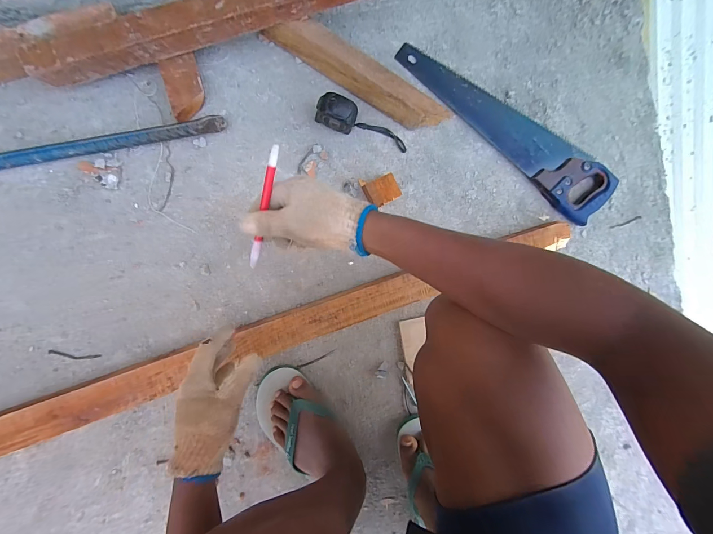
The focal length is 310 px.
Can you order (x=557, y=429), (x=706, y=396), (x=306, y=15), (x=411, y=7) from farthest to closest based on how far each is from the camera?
1. (x=411, y=7)
2. (x=306, y=15)
3. (x=557, y=429)
4. (x=706, y=396)

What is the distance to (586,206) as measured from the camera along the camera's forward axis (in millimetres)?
656

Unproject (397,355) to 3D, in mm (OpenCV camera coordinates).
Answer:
(81, 174, 616)

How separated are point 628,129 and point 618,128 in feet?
0.071

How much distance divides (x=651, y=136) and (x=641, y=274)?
0.295 metres

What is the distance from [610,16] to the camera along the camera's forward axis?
65.6 centimetres

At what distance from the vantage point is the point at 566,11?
0.653 meters

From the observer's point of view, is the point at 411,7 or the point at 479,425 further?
the point at 411,7

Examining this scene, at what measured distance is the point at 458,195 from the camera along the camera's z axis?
63.0 centimetres

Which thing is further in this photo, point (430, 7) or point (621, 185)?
point (621, 185)

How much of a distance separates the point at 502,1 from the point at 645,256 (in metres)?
0.605

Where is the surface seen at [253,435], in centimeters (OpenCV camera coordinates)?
(-19.8, 32.5, 60.4)

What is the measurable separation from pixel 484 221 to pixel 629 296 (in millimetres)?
410

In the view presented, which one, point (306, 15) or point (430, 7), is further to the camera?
point (430, 7)

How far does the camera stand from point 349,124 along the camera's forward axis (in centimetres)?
58.1

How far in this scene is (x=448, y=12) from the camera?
0.605m

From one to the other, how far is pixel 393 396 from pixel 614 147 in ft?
2.329

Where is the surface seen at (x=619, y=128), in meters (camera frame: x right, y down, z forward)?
(0.562, -0.296, 0.672)

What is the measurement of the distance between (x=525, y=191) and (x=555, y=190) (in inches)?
2.45

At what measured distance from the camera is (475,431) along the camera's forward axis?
0.354 meters

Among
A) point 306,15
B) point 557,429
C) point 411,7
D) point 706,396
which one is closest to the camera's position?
point 706,396

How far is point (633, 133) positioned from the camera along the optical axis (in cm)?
67.2

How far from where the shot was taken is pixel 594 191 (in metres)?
0.649
